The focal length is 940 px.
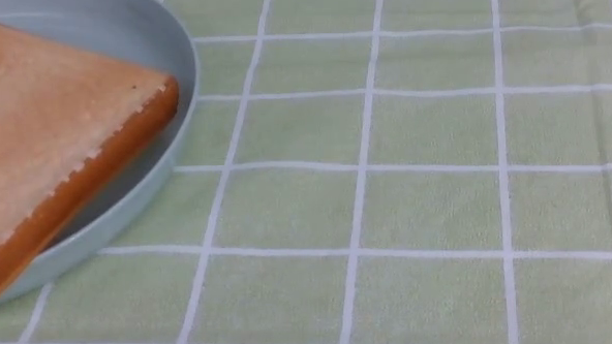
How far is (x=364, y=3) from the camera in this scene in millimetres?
398

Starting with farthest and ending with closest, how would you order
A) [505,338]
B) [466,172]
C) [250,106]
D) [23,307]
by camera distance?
[250,106] → [466,172] → [23,307] → [505,338]

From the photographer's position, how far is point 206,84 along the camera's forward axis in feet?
1.21

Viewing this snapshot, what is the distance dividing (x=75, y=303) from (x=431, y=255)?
0.11 m

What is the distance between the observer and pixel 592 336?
25.9cm

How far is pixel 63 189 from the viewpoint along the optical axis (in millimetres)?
283

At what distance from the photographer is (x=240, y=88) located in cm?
36.3

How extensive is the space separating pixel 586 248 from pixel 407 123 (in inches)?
3.25

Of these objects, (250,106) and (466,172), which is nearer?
(466,172)

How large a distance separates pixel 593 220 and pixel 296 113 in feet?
0.38

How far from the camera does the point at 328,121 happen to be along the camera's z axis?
0.34 metres

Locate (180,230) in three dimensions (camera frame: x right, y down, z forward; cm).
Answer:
(-4.1, 1.9, 30.9)

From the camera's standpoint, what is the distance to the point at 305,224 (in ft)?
1.00

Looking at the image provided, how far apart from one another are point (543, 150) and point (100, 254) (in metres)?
0.15

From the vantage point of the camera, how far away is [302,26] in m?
0.39

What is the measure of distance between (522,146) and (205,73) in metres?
0.13

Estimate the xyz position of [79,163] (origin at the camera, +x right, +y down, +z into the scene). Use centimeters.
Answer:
(-7.0, -0.3, 29.2)

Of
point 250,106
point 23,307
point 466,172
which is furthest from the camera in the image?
point 250,106

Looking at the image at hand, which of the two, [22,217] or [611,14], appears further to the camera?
[611,14]

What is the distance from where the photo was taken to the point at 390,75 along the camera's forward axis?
1.174ft

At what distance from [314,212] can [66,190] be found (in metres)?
0.08

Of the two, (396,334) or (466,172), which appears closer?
(396,334)

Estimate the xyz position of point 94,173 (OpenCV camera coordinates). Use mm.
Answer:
(-66, 0, 297)
